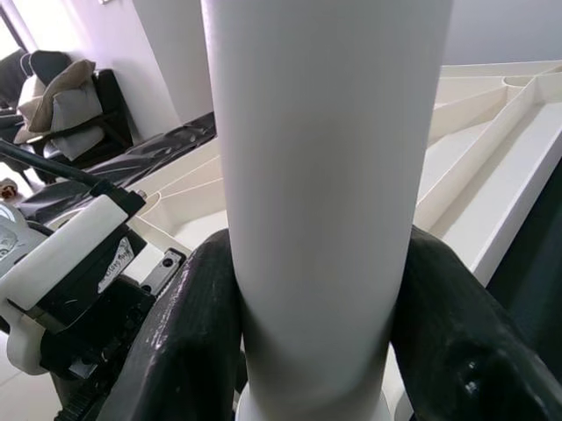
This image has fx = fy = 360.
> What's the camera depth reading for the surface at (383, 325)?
6.8 cm from the camera.
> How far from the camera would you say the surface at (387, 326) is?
Roughly 6.9 cm from the viewpoint.
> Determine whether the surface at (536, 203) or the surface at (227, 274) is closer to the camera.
The closer one is the surface at (227, 274).
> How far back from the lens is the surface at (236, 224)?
Roughly 6.4 cm from the viewpoint.
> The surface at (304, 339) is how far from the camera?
It's roughly 6.5 cm from the lens.
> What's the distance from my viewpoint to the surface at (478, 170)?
About 27.3 cm from the camera.
